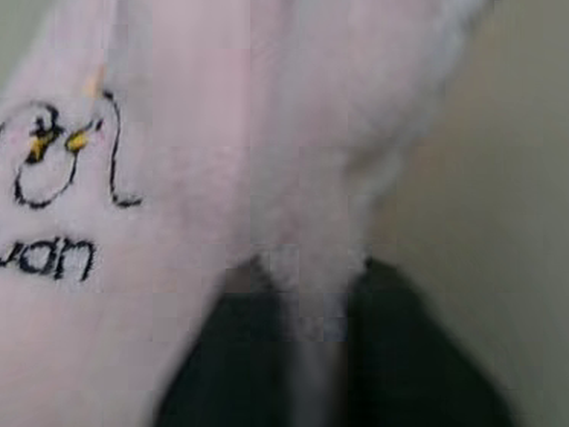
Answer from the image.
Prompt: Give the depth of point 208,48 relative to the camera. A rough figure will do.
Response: ~13 cm

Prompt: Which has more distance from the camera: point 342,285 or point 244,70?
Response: Point 244,70

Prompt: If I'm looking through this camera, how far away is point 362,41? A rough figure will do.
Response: ~10 cm

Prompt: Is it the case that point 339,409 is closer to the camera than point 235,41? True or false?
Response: True

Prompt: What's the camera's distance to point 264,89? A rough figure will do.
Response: ~11 cm

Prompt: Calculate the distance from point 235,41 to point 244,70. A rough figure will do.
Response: ~1 cm

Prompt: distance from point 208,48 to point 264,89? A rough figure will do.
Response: ~2 cm

